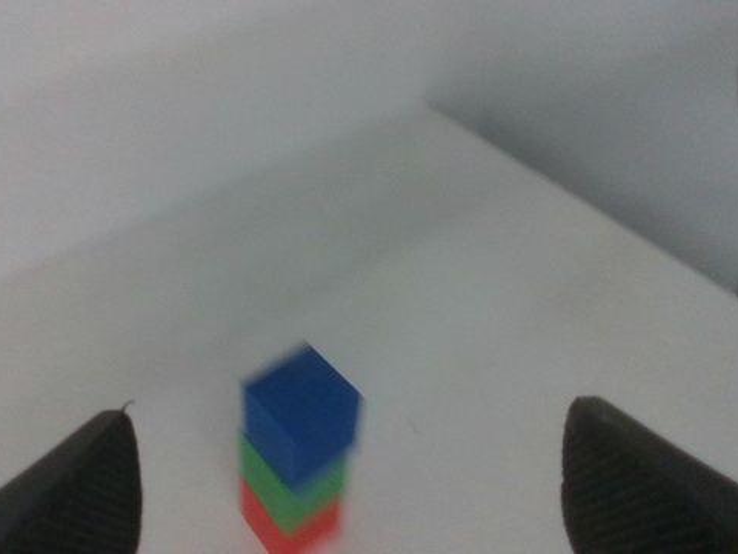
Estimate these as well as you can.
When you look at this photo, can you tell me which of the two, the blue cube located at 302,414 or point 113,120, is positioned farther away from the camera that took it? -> point 113,120
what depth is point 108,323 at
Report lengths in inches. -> about 24.4 inches
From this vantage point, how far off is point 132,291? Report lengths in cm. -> about 65.0 centimetres
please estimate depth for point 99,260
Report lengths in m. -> about 0.677 metres
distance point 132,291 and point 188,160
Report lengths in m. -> about 0.150 metres
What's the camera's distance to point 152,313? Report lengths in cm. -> about 63.2 centimetres
